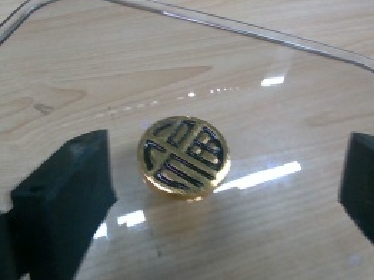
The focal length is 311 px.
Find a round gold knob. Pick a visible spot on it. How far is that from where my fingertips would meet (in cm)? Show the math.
Where the fingertips would meet: pixel (224, 161), depth ≈ 11.4 cm
Round gold knob: pixel (182, 156), depth ≈ 11.0 cm
Ahead = object depth - fingertip depth = 11.0 - 11.4 = -0.4 cm
Right of the fingertips ≈ -1.5 cm
Down from the fingertips ≈ -0.2 cm
Distance = sqrt(ahead^2 + right^2 + down^2) = sqrt((-0.4)^2 + (-1.5)^2 + (-0.2)^2) = 1.6 cm
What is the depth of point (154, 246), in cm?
12.4
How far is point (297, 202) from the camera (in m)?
0.143
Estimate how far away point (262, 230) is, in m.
0.133
